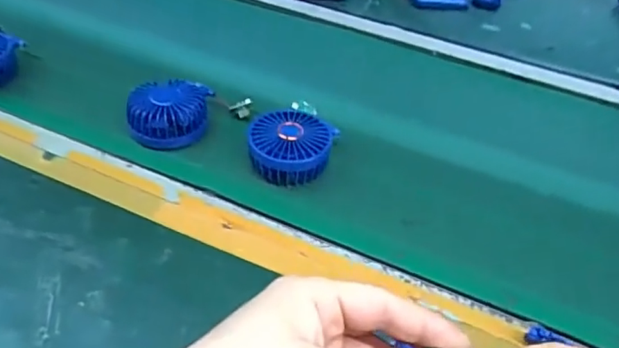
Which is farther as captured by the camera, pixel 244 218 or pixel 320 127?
pixel 320 127

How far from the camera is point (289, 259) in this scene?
0.456 metres

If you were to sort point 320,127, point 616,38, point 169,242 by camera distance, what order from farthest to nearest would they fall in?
1. point 616,38
2. point 320,127
3. point 169,242

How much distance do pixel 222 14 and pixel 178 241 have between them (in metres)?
0.480

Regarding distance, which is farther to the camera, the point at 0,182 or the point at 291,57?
the point at 291,57

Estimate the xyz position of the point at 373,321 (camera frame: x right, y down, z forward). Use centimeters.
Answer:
(2.9, 6.8, 23.6)

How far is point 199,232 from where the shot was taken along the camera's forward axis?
471mm

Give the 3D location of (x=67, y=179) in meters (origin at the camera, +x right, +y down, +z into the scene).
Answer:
(-0.241, 0.005, 0.509)

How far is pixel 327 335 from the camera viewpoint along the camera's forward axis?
0.767 ft

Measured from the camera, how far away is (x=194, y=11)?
0.827 meters

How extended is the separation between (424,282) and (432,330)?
0.224 meters

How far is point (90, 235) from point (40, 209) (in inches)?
2.54

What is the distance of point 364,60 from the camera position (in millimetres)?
803

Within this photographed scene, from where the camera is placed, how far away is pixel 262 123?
544 millimetres

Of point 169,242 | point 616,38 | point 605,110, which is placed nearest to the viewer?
point 169,242

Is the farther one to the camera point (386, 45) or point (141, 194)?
point (386, 45)

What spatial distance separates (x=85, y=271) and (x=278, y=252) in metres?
0.166

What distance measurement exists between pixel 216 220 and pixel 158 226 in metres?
0.054

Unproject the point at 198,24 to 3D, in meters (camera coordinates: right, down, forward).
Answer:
(-0.179, -0.243, 0.830)

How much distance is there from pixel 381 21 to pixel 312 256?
1.519 ft

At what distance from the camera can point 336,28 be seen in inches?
31.40

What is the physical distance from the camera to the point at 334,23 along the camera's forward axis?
79.4 centimetres

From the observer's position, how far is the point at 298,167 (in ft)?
1.695
